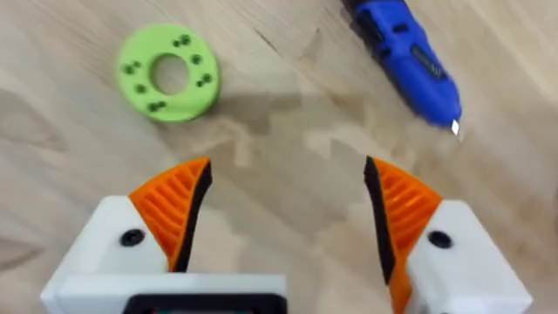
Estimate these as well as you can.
- I'd like to know the width of the green disc. [inches]
- I'd put it at 3.5 inches.
- What's the as-the-crow-flies distance from the green disc seen at x=167, y=71 to the screwdriver seen at x=405, y=56? [inches]
- Looks like 9.0 inches.
- From this vantage point, how far off is the screwdriver? [inches]
- The screwdriver sits about 12.0 inches away.
- i need the depth for the green disc
[inches]
- Looks like 12.1 inches.
